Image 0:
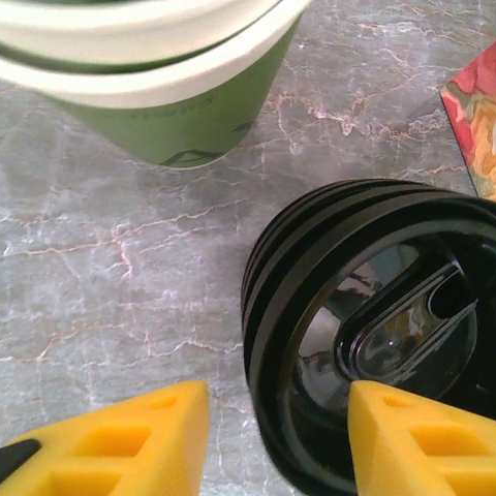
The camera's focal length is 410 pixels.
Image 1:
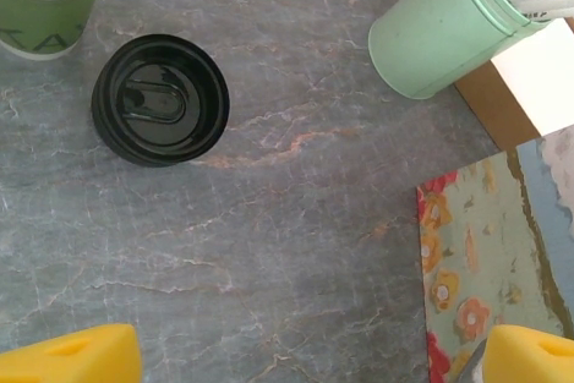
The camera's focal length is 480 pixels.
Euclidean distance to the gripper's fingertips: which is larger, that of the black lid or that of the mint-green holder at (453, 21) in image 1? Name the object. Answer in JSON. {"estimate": "mint-green holder"}
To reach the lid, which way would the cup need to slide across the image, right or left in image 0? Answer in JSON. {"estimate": "right"}
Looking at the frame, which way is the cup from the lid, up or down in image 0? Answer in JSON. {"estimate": "up"}
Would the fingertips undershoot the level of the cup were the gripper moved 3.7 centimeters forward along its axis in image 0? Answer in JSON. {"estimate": false}
